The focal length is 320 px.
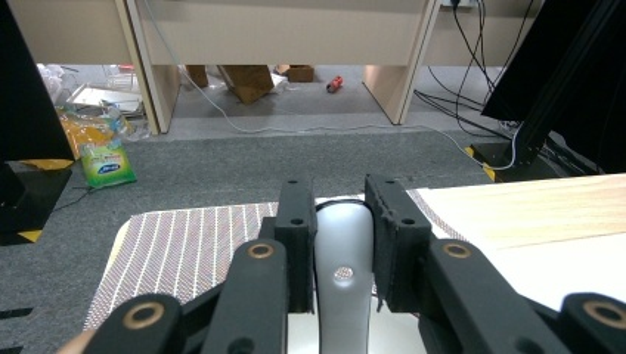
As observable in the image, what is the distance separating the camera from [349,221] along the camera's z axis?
0.264 ft

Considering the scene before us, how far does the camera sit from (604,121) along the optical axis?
121.4 centimetres

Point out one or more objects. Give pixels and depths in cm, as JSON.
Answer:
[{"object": "white spoon", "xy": [340, 258], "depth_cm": 7.9}]

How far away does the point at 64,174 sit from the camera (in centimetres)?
125.6

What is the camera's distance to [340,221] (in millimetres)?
81

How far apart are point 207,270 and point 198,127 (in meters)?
1.464

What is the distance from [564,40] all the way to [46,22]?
74.73 inches

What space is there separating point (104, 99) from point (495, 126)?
2.066 meters

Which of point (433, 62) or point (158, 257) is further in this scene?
point (433, 62)

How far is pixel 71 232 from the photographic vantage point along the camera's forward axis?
3.484ft

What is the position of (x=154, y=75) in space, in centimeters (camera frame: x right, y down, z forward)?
(-67.2, -43.4, 135.7)

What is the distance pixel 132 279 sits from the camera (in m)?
0.231

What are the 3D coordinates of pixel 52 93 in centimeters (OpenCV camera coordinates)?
(-129.8, -42.0, 158.7)

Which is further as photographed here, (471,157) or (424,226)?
(471,157)

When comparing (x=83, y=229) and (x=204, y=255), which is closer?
(x=204, y=255)

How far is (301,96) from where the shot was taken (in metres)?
1.923

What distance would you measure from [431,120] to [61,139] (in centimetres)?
170.4

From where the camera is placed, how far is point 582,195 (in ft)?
1.197
